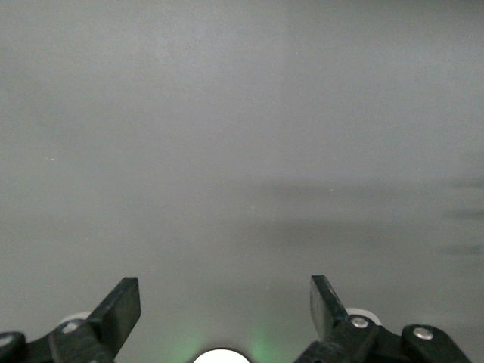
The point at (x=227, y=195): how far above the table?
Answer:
around 0.0 cm
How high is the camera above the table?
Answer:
around 54.5 cm
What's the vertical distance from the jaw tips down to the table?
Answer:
around 40.3 cm
